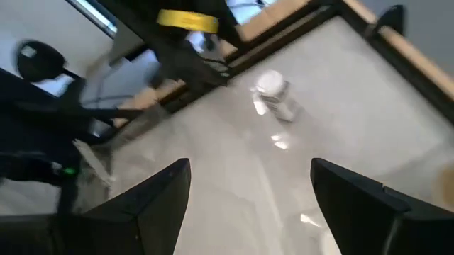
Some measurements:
Q1. narrower than 6.3 cm, the white-lidded jar?
A1. Yes

